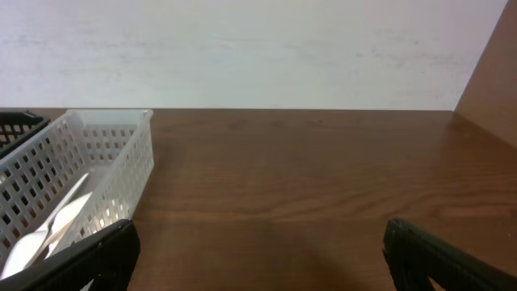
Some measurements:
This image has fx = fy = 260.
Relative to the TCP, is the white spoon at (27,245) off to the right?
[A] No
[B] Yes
A
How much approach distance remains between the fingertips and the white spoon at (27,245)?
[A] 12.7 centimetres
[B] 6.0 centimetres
A
